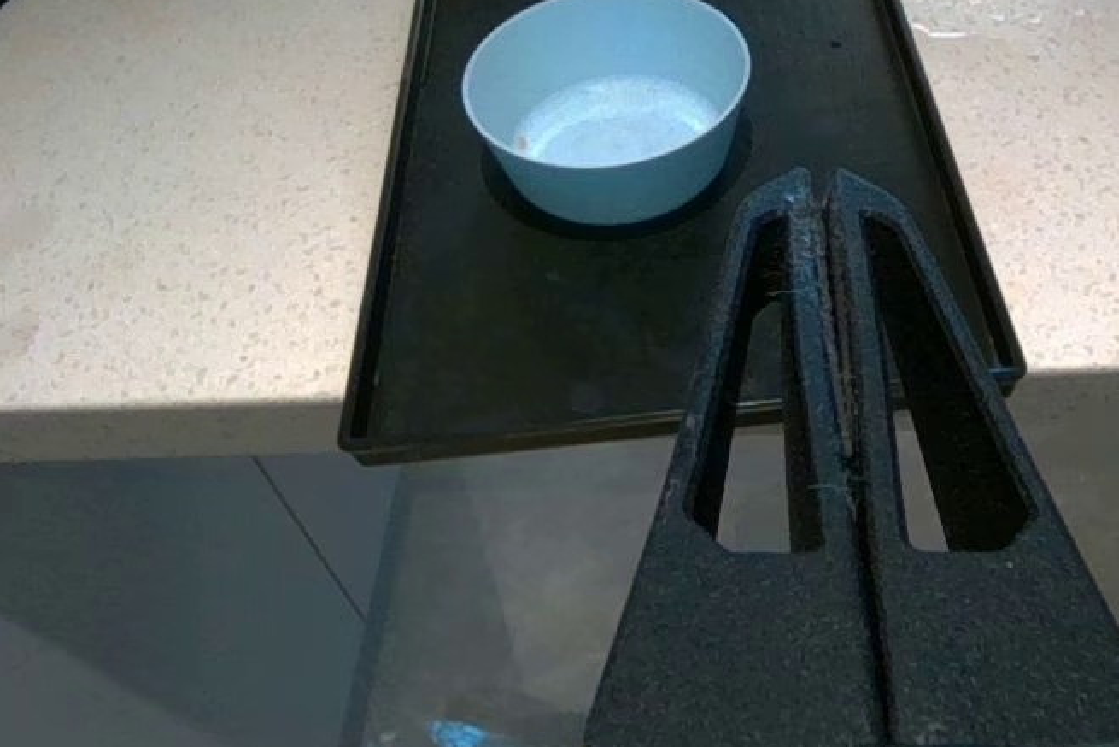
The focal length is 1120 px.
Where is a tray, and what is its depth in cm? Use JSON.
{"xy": [448, 354], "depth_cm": 42.7}
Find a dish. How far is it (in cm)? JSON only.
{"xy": [605, 99], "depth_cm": 52.0}
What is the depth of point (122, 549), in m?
0.72
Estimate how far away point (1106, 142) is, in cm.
51.0
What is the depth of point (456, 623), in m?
1.24
